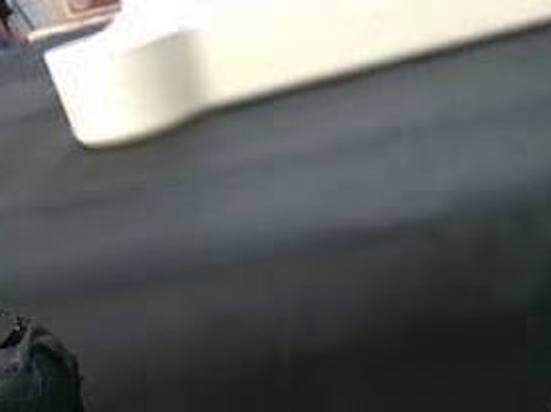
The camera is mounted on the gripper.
What's the straight distance from the point at (197, 395) over to the point at (256, 357) in inches?
=> 0.6 inches
Need depth of the point at (115, 64) from the camera. Answer in inches.
=> 11.3 inches
Between the point at (262, 169) and the point at (137, 313), what's closest to the camera?
=> the point at (137, 313)
Distance of the point at (197, 395) from the lens in inches?
=> 6.6 inches
